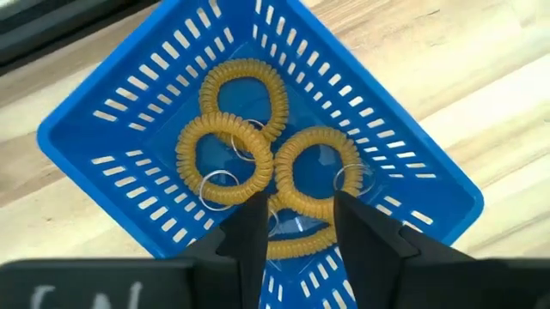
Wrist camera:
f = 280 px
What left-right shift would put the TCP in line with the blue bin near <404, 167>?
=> Right: 54 millimetres.
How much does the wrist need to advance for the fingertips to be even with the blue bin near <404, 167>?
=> Approx. 33 millimetres.
